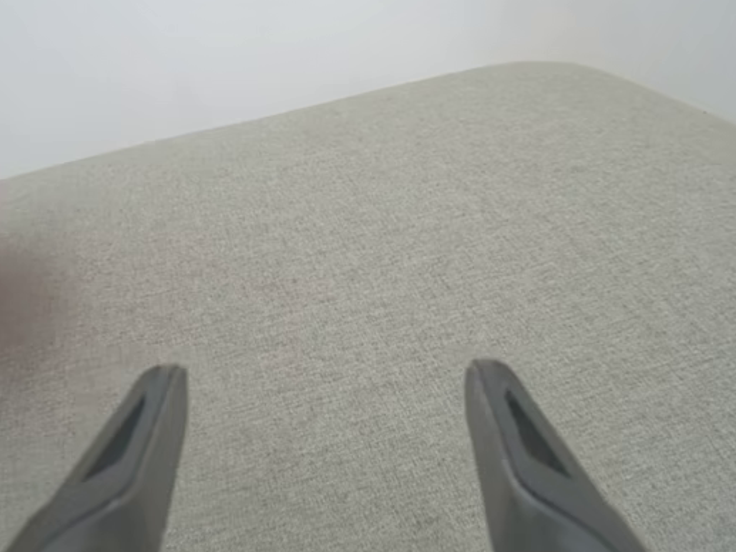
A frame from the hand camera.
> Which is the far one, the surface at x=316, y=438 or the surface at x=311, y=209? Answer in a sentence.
From the camera's viewpoint, the farther of the surface at x=316, y=438 and the surface at x=311, y=209 is the surface at x=311, y=209.
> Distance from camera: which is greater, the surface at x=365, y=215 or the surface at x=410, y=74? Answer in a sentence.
Between the surface at x=365, y=215 and the surface at x=410, y=74, the one lying at greater depth is the surface at x=410, y=74.
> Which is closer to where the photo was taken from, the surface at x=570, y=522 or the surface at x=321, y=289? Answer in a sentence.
Measured from the camera, the closer of the surface at x=570, y=522 and the surface at x=321, y=289 is the surface at x=570, y=522.
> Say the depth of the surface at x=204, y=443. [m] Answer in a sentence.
The distance from the camera to the surface at x=204, y=443 is 0.229 m.
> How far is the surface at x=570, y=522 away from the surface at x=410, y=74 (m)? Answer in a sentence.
The distance of the surface at x=570, y=522 from the surface at x=410, y=74 is about 0.672 m.
